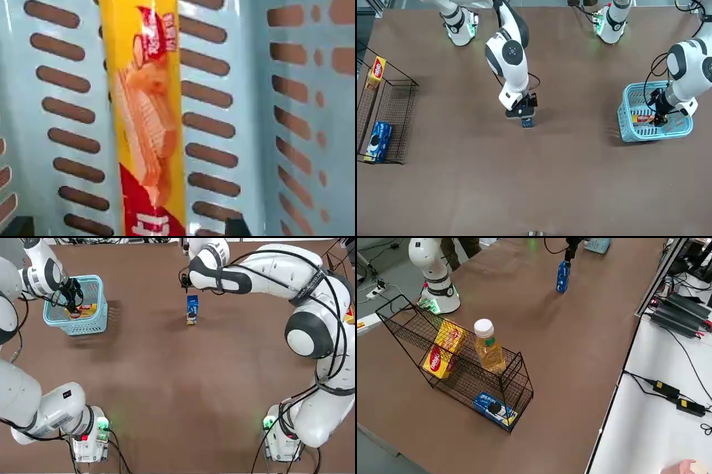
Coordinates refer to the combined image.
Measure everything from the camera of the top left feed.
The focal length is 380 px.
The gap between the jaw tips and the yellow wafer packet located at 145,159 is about 1.1 inches.
